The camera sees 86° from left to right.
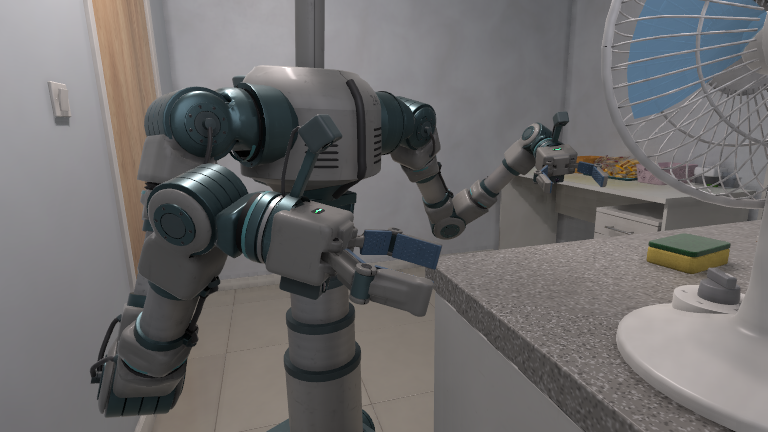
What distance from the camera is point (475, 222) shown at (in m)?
3.35

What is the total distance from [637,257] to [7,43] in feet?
4.20

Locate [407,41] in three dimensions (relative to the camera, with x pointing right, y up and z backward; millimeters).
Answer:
(165, 1228, -2896)

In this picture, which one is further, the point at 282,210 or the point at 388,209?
the point at 388,209

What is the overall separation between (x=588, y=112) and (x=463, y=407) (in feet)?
10.27

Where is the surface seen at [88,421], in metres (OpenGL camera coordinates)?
(-0.784, -0.545, -1.091)

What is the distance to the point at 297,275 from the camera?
1.069 feet

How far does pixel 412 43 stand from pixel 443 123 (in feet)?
2.00

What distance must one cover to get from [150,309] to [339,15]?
2726 mm

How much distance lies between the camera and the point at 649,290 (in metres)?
0.51

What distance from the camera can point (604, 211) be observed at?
234.3 cm

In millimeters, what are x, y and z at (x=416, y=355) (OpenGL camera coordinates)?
(160, -688, -2030)

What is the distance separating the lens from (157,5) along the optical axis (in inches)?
90.98

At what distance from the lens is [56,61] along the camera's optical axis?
1.08 metres

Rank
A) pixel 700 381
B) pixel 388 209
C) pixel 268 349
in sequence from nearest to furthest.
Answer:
pixel 700 381 → pixel 268 349 → pixel 388 209

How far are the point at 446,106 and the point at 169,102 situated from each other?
274.0 cm

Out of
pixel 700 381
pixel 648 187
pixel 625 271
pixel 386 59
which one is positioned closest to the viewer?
pixel 700 381

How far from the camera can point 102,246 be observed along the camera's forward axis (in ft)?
4.19

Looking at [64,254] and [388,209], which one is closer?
[64,254]

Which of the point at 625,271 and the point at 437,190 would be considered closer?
the point at 625,271

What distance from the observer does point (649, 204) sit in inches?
96.45

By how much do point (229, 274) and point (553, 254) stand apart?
8.613 ft

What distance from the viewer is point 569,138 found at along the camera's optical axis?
333.9cm
